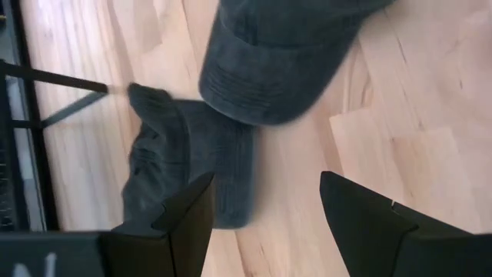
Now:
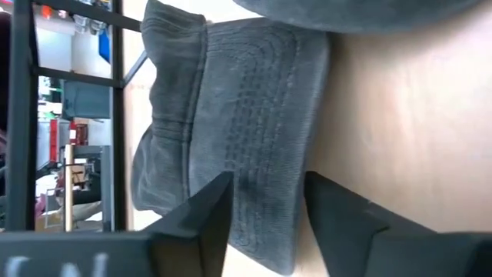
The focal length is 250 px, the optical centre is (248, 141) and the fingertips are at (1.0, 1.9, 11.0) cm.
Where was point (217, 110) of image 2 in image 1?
[205, 155]
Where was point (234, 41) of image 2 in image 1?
[203, 117]
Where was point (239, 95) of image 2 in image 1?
[218, 148]
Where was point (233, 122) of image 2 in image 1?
[216, 161]
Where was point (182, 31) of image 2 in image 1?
[162, 106]
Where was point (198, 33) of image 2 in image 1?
[175, 109]
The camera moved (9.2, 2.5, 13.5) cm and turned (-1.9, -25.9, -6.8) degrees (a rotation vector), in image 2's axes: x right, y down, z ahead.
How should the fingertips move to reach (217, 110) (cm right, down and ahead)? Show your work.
In image 1: (205, 155)
Lens distortion: small
Without the rotation = (205, 155) rotated by (1.9, 25.9, 6.8) degrees = (319, 148)
Shift in x = 319 - 217 = 102 px
Pixels from centre = 319 - 248 = 71 px
Depth = (focal length * move right - pixels from centre * move ahead) / shift = (250 * 9.2 - 71 * 13.5) / 102 = (2300 - 958.5) / 102 = 1341.5 / 102 = 13.2 cm
Right of the camera = (x - centre x) * depth / focal length = (217 - 248) * 13.2 / 250 = -1.6 cm
Down from the camera = (y - centre y) * depth / focal length = (110 - 141) * 13.2 / 250 = -1.6 cm
Offset = (right, down, depth) - fingertips = (-1.6, -1.6, 13.2) - (1.0, 1.9, 11.0) = (-2.6, -3.5, 2.2) cm
Between the fingers? no
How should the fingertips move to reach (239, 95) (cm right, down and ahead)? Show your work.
In image 1: (218, 148)
Lens distortion: small
Without the rotation = (218, 148) rotated by (1.9, 25.9, 6.8) degrees = (334, 143)
Shift in x = 334 - 239 = 95 px
Pixels from centre = 334 - 248 = 86 px
Depth = (focal length * move right - pixels from centre * move ahead) / shift = (250 * 9.2 - 86 * 13.5) / 95 = (2300 - 1161) / 95 = 1139 / 95 = 12.0 cm
Right of the camera = (x - centre x) * depth / focal length = (239 - 248) * 12.0 / 250 = -0.4 cm
Down from the camera = (y - centre y) * depth / focal length = (95 - 141) * 12.0 / 250 = -2.2 cm
Offset = (right, down, depth) - fingertips = (-0.4, -2.2, 12.0) - (1.0, 1.9, 11.0) = (-1.4, -4.1, 1.0) cm
Between the fingers? no
